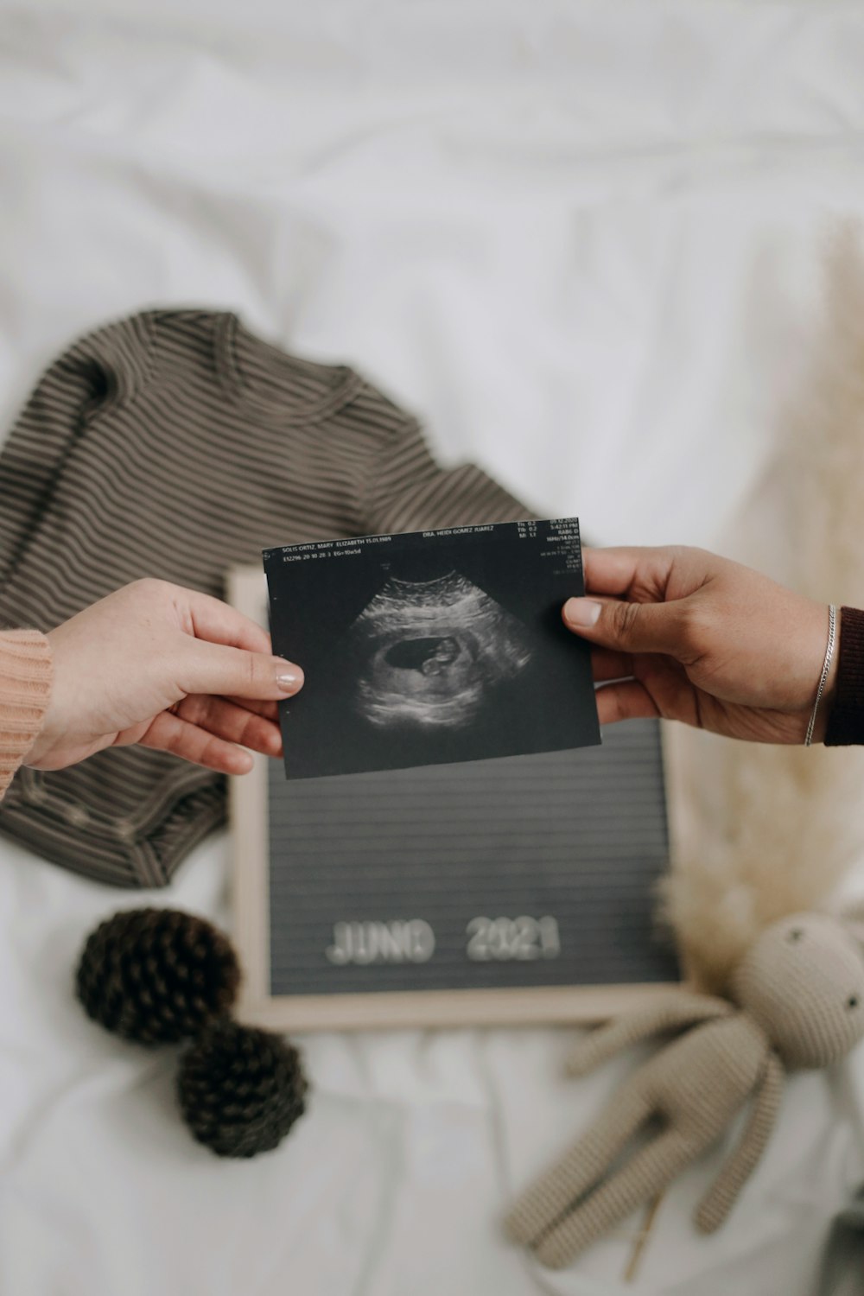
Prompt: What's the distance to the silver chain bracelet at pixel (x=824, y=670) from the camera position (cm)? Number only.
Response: 66.0

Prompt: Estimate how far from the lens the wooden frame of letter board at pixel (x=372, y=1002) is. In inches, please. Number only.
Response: 30.8

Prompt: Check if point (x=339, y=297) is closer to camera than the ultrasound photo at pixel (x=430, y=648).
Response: No

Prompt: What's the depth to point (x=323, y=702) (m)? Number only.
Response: 0.653

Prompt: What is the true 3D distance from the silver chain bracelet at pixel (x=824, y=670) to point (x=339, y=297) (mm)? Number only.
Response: 360

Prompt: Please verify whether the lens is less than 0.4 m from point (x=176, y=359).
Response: No

